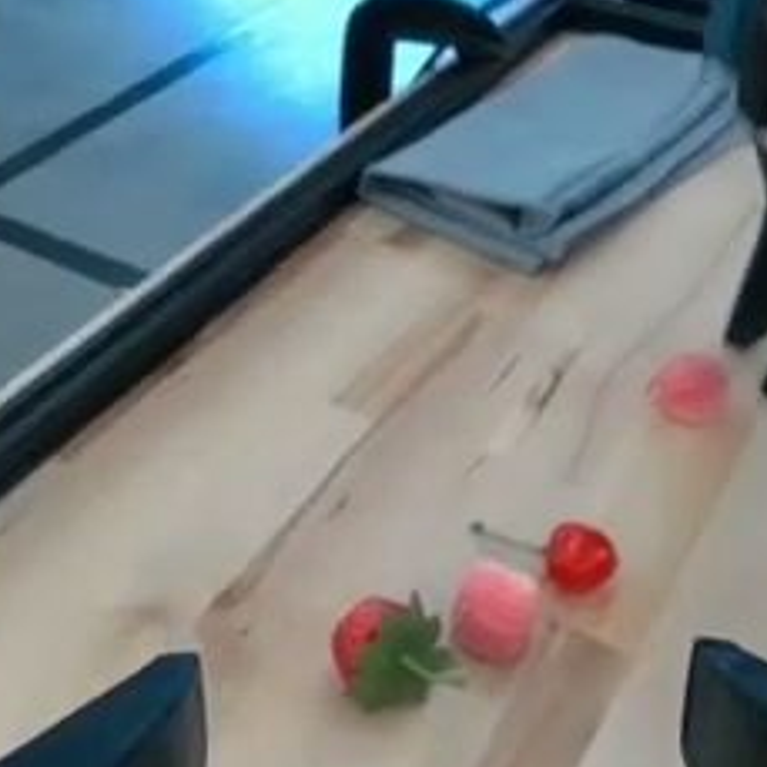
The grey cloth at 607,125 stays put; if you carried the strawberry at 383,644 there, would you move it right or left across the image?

right

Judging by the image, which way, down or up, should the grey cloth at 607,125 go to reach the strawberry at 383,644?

down

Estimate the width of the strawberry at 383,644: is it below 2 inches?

yes

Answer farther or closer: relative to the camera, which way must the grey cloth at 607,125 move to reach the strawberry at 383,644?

closer

